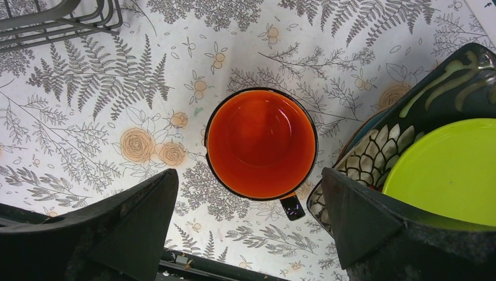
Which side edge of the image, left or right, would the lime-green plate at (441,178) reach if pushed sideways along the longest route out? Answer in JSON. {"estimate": "left"}
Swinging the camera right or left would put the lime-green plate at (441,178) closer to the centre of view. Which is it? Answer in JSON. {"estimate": "right"}
